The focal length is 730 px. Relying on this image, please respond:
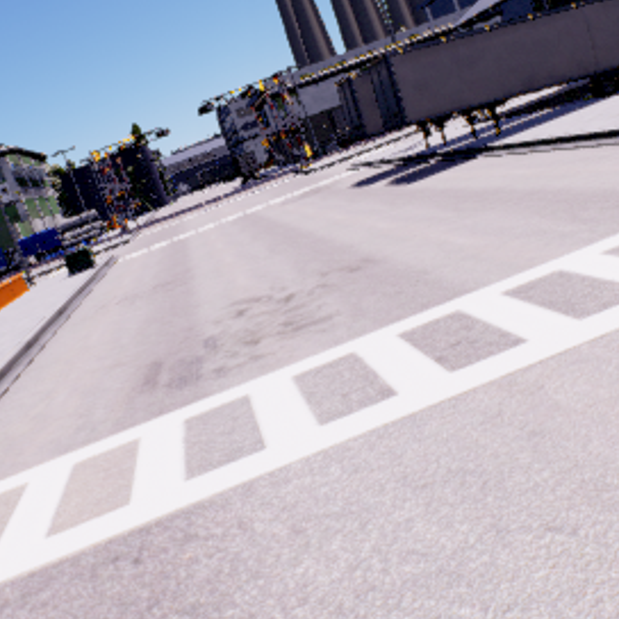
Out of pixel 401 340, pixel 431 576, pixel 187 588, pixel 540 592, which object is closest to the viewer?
pixel 540 592

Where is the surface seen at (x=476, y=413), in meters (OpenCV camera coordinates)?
(1.37, 0.81, 6.50)

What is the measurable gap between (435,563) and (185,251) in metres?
26.7

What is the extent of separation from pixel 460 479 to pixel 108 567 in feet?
9.45

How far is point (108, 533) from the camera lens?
6731 millimetres

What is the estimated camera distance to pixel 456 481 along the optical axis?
18.3 feet

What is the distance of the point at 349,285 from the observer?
12943mm

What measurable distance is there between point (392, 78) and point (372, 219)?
29.0 feet

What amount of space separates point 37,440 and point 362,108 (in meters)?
24.0

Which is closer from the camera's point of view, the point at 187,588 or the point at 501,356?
the point at 187,588

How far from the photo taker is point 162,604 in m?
5.36

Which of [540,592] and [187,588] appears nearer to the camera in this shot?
[540,592]

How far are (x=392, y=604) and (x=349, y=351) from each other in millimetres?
4927

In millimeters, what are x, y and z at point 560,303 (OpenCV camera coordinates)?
(2705, -137, 8339)

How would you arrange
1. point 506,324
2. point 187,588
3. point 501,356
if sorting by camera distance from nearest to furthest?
point 187,588, point 501,356, point 506,324

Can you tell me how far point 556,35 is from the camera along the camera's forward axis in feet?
88.1

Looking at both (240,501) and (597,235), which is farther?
(597,235)

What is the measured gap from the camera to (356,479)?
612 cm

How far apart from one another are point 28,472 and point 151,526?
11.1 ft

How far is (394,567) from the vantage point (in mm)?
4868

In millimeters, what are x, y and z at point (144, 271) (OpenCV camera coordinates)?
(-6569, -1603, 28287)

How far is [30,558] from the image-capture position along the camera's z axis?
267 inches

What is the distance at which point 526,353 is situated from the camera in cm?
734
